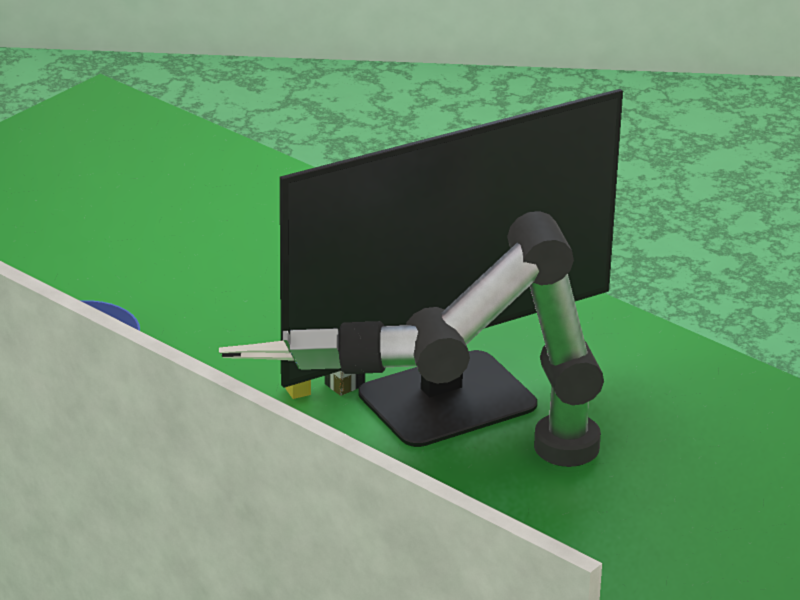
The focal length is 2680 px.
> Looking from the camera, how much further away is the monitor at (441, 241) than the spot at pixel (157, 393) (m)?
0.64
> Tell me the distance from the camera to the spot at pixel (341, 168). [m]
3.54
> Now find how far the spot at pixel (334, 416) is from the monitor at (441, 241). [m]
0.31
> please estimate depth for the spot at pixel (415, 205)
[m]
3.63
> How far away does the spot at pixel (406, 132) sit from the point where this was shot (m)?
6.03
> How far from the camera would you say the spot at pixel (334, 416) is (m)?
3.80
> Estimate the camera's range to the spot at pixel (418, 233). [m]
3.66
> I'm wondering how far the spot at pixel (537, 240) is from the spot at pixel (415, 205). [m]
0.20
